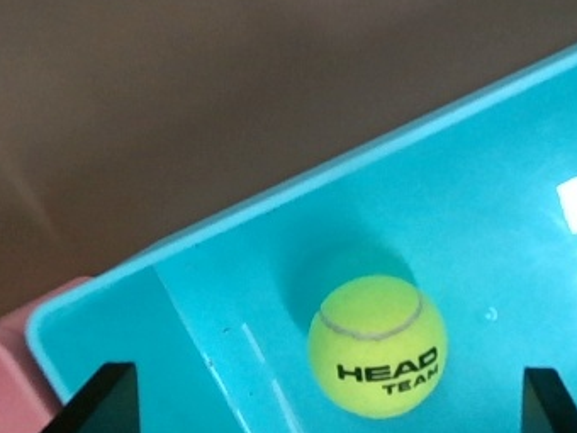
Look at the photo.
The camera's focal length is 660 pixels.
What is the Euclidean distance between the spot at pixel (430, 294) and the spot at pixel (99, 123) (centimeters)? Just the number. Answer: 19.1
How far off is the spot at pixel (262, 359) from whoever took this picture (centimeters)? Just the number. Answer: 36.6
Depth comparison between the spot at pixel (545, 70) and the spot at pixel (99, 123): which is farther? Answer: spot at pixel (99, 123)
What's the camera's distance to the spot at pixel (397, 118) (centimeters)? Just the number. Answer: 32.1
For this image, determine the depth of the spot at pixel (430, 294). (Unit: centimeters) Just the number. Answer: 34.5
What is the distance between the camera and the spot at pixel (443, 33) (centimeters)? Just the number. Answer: 30.6
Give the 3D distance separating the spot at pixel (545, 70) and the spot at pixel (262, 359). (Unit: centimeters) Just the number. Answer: 22.2
